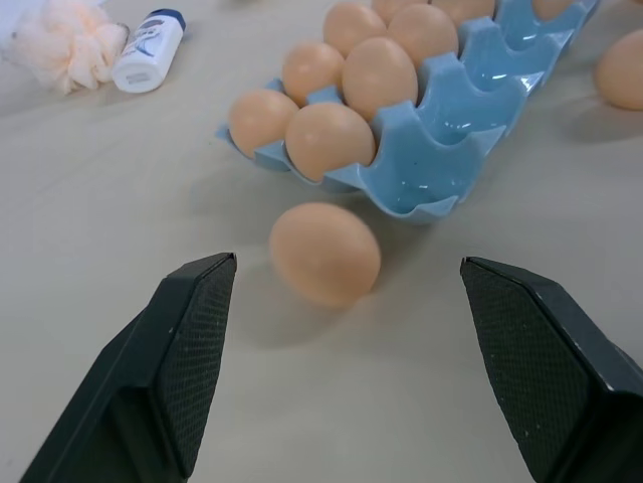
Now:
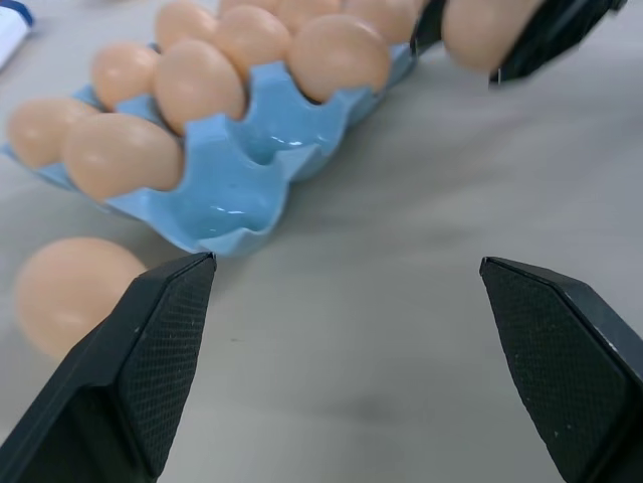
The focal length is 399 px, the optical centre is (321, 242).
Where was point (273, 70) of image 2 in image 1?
[447, 61]
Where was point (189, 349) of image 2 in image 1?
on the gripper
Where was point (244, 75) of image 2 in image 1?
[418, 67]
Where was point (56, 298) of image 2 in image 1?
[304, 249]
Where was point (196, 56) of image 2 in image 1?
[384, 51]
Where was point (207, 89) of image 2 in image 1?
[395, 79]
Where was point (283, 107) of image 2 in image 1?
[455, 93]
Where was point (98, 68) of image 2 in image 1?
[292, 65]
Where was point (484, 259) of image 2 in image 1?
on the gripper
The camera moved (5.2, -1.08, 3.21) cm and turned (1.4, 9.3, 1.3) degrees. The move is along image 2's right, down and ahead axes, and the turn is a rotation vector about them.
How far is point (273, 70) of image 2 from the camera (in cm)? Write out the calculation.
Match in image 1: (447, 61)
Lens distortion: small
With the camera's turn undone = (447, 61) rotated by (-1.4, -9.3, -1.3) degrees = (374, 77)
Shift in x = 374 - 273 = 101 px
Pixels from centre = 374 - 321 = 53 px
Depth = (focal length · move right - pixels from centre · move ahead) / shift = (399 · 5.2 - 53 · 3.21) / 101 = (2074.8 - 170.13) / 101 = 1904.67 / 101 = 18.9 cm
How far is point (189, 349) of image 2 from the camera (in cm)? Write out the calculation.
Match in image 1: it moves with the camera, so can't triangulate
Depth ≈ 8.3 cm
